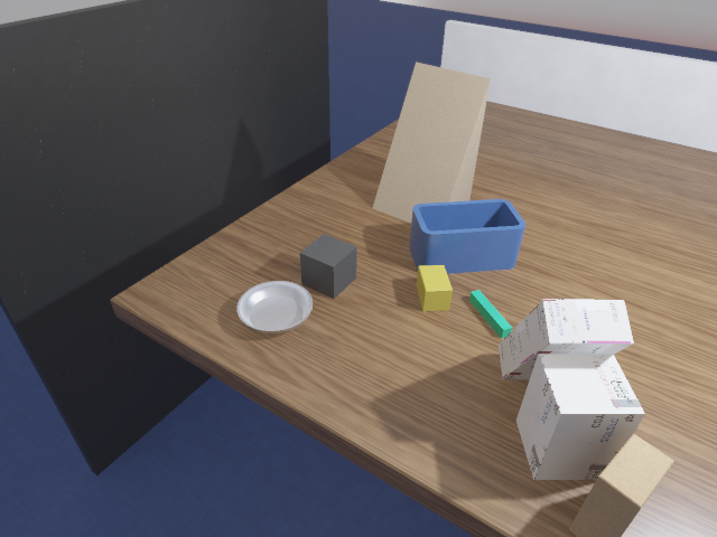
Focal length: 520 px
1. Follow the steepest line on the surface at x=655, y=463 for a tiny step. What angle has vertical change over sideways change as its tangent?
around 0°
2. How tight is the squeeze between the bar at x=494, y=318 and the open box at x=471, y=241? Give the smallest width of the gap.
around 4.8 centimeters
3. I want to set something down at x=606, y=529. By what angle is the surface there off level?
around 90°
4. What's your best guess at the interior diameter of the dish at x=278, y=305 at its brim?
around 7.6 centimeters
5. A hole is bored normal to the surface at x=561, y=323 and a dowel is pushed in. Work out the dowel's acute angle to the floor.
around 62°
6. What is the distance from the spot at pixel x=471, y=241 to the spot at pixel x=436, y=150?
around 15.4 centimeters
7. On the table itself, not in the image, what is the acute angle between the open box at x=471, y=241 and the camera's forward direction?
around 81°
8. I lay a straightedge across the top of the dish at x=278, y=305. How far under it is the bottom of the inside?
around 1.3 centimeters
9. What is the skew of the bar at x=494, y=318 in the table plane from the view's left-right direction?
around 69°
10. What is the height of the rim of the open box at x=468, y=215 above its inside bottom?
around 5.3 centimeters
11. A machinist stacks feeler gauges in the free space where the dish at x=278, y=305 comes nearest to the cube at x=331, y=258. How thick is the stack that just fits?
around 1.8 centimeters
